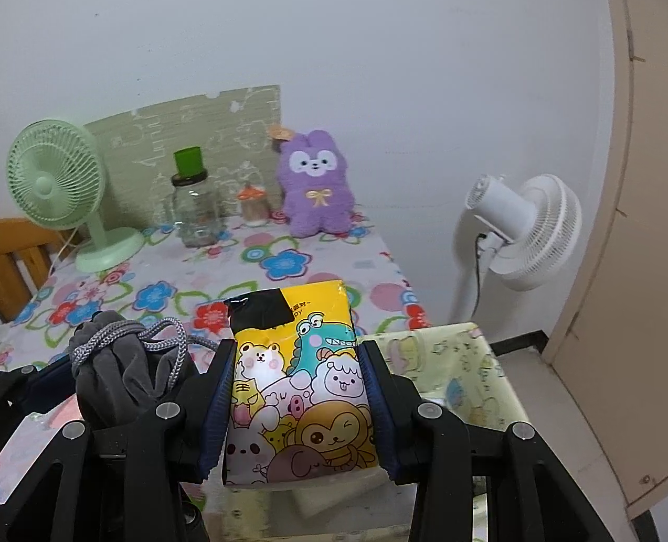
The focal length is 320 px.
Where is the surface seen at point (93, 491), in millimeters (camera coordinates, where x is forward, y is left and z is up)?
(45, 53, -52)

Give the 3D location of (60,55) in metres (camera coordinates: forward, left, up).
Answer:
(0.404, 0.603, 0.500)

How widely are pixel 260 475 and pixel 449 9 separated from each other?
85.1 cm

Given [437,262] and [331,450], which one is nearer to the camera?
[331,450]

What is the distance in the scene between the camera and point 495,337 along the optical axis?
3.812 feet

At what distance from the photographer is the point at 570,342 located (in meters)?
1.044

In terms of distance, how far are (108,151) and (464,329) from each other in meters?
0.766

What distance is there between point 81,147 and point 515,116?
38.38 inches

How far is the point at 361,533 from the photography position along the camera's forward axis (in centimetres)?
12.7

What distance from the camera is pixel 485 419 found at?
0.711ft

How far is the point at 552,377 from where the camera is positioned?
1126 mm

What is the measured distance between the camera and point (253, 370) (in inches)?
4.12

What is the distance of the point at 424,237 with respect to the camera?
84.4 centimetres

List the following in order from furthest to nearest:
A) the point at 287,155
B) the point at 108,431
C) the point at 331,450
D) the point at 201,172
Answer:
the point at 287,155
the point at 201,172
the point at 331,450
the point at 108,431

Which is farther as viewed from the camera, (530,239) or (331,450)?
(530,239)

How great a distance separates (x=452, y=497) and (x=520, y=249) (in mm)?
721

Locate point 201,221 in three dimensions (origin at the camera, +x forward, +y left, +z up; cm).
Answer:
(56.6, 24.7, 9.3)

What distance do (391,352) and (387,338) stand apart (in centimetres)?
1.5

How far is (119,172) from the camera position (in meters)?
0.602

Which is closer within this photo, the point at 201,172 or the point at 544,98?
the point at 201,172

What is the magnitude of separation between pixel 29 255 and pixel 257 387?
969mm

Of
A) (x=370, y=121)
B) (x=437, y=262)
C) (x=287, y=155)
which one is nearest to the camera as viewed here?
(x=287, y=155)

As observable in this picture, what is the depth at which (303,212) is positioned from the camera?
590 mm
